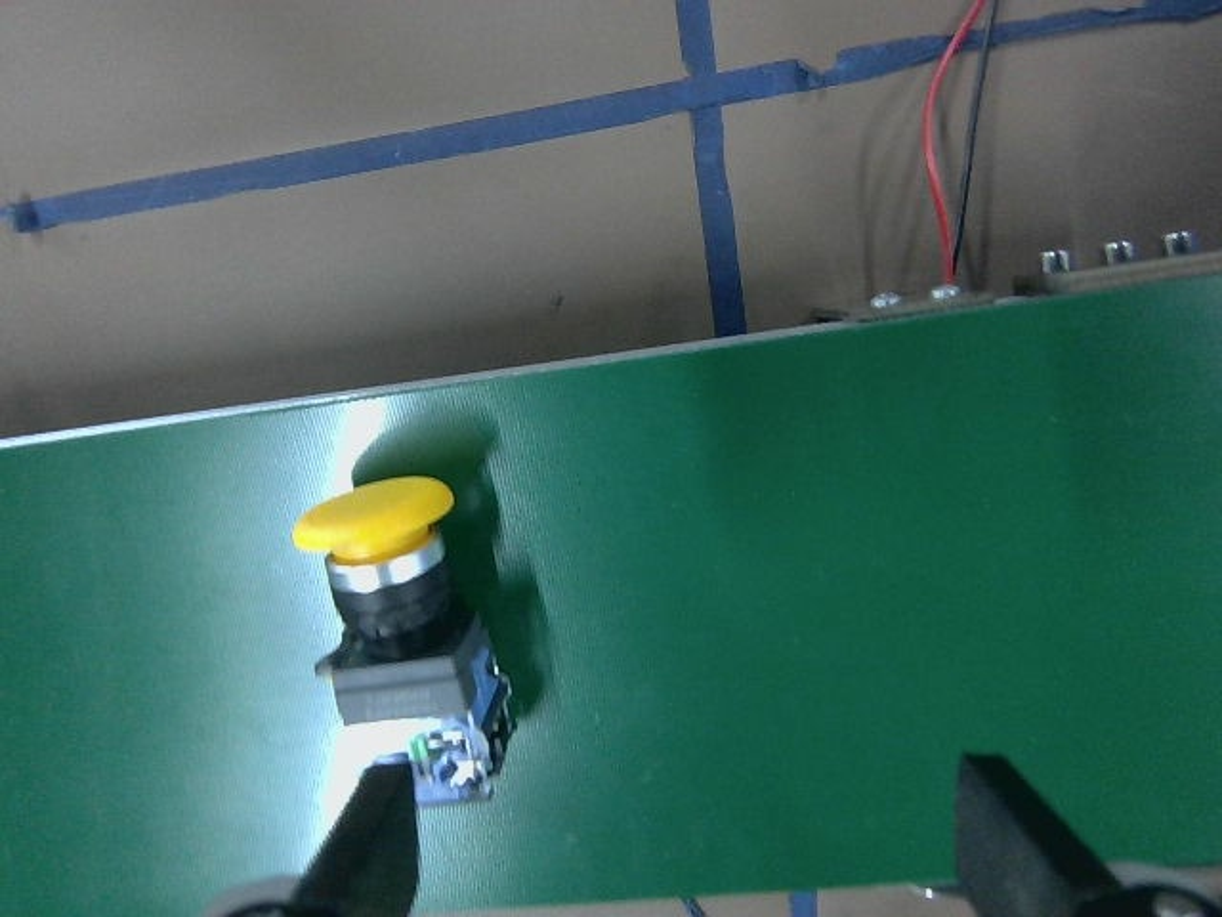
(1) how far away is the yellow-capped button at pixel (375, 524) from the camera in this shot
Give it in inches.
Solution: Its depth is about 8.3 in.
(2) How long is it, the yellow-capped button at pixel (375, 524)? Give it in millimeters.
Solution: close to 39 mm
